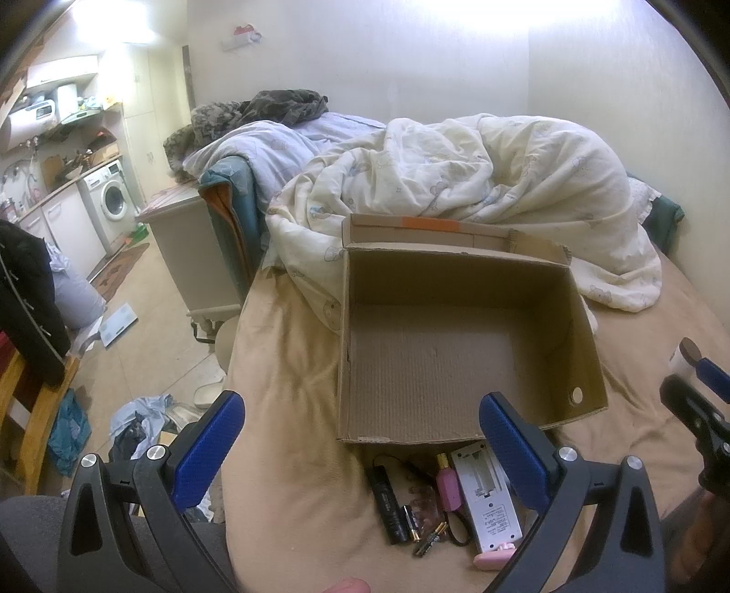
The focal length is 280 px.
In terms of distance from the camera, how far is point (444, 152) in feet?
1.72

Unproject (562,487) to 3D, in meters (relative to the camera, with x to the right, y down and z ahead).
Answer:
(0.051, 0.045, 0.047)

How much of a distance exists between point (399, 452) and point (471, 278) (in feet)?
0.70

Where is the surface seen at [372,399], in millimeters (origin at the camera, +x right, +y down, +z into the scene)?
(12, 102, 313)

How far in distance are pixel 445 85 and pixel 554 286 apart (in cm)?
161.7

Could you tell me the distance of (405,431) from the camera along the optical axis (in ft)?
0.96

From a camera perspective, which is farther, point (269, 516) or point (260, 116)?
point (260, 116)

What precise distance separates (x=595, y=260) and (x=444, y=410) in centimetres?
47.9

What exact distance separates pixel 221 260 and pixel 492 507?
88.5 cm

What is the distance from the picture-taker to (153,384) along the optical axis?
2.851 ft

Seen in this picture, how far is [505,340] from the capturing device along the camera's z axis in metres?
0.35

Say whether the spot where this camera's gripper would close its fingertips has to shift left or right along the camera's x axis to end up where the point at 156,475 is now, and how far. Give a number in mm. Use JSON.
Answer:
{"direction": "left", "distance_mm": 55}

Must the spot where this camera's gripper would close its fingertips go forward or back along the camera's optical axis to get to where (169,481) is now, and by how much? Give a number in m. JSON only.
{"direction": "back", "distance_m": 0.077}

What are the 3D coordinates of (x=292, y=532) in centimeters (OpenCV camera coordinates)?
(-6.9, 22.0, 20.8)

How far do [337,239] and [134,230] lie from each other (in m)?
2.81

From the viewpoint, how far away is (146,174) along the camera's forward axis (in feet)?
6.56

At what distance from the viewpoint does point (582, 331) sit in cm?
25.7

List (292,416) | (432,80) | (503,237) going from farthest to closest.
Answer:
(432,80)
(503,237)
(292,416)

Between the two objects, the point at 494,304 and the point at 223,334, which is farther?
the point at 223,334

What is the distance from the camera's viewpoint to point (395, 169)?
0.46 m

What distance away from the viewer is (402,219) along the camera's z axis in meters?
0.45

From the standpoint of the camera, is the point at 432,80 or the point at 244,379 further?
the point at 432,80

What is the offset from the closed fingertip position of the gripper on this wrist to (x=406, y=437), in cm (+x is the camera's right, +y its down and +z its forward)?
(5.0, 10.6, 15.8)

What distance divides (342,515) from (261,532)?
8.8cm

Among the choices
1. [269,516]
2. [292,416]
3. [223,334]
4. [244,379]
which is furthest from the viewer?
[223,334]

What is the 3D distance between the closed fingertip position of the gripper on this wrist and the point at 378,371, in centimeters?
20.4

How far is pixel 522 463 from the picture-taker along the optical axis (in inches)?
2.59
